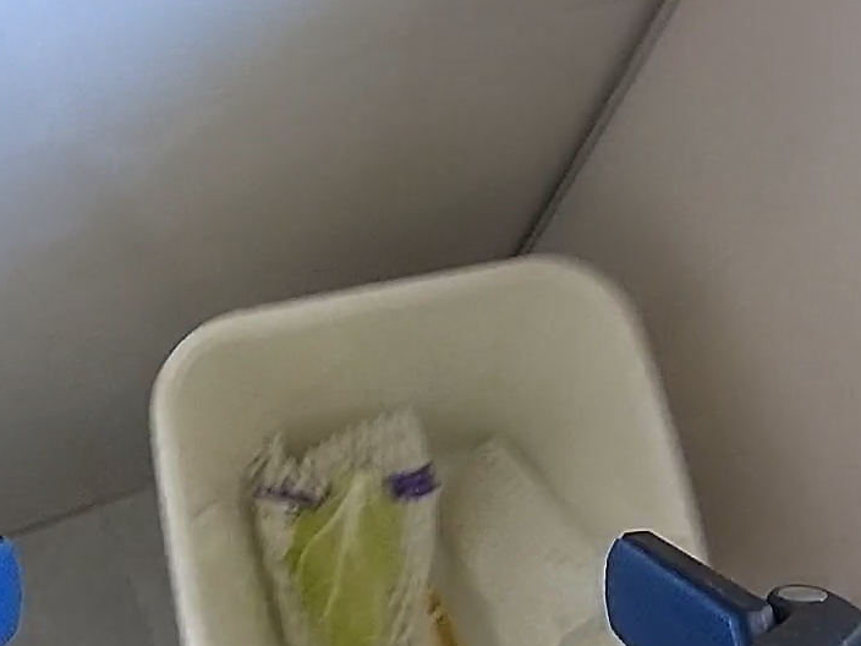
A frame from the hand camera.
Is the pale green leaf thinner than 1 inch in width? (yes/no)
No.
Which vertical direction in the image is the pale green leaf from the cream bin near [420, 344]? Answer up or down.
Down.
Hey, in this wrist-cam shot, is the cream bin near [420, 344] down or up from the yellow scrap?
Up.
